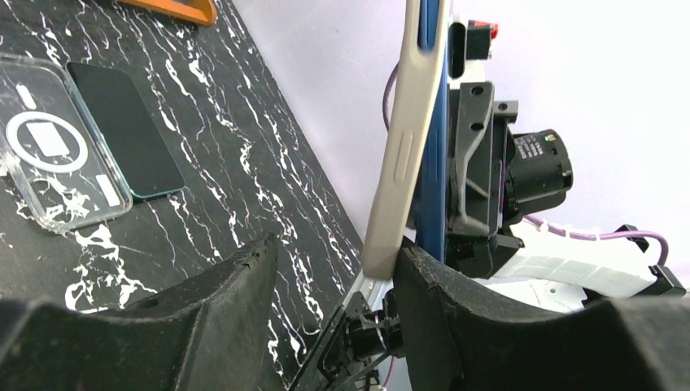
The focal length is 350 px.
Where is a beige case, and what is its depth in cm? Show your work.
Location: (420, 65)
Opposite edges: (380, 279), (421, 50)
Size in pixels = sqrt((421 - 380)^2 + (279 - 50)^2) = 233 px
Actual size ≈ 7.7 cm
Depth = focal length * actual size / size in pixels = 350 * 7.7 / 233 = 11.6 cm
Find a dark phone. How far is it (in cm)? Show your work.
Location: (106, 87)
Opposite edges: (95, 66), (162, 195)
Size in pixels = sqrt((162 - 95)^2 + (195 - 66)^2) = 145 px
Actual size ≈ 14.8 cm
Depth = focal length * actual size / size in pixels = 350 * 14.8 / 145 = 35.7 cm
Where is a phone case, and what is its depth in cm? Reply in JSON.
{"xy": [70, 183], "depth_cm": 28.8}
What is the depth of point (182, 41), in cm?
50.7
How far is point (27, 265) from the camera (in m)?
0.24
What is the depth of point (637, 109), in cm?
58.0
